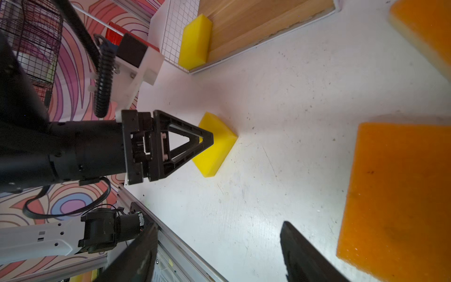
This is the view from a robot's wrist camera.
forward gap from fingertips along the gripper's axis to the bright yellow sponge at [217, 151] (mm): 163
end effector tip to the orange sponge at [395, 195] distance (mm): 141
side offset from the jaws to the bright yellow sponge at [217, 151] (mm): 4 right
